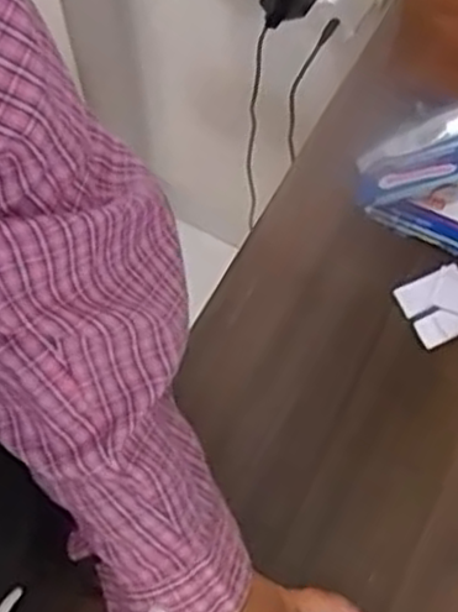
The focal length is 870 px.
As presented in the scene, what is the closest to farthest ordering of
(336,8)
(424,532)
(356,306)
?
(424,532), (356,306), (336,8)

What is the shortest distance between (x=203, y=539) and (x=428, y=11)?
1.123 feet

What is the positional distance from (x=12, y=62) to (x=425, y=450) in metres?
0.333

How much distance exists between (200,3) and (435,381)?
585 millimetres

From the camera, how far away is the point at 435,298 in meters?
0.547

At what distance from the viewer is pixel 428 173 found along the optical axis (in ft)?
1.764

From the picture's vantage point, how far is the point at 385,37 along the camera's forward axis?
0.570 metres

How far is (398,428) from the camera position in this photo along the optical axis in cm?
52.3

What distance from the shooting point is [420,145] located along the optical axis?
563 millimetres

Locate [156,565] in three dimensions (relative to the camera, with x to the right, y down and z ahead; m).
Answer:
(-0.032, 0.115, 0.398)

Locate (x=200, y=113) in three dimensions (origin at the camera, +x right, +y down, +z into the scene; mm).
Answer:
(-35, -237, 1057)

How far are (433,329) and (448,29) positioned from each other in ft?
0.616

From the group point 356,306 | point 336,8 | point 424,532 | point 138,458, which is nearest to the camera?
point 138,458

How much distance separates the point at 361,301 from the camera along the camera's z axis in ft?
1.822

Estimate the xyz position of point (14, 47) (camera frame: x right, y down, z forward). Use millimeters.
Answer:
(-76, -91, 302)

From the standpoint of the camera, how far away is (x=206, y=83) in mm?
1025

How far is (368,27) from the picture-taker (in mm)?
829

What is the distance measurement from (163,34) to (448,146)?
0.551 meters

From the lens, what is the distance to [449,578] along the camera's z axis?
49.2 centimetres

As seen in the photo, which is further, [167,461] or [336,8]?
[336,8]

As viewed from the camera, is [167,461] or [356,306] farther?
[356,306]

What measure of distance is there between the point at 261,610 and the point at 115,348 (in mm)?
154
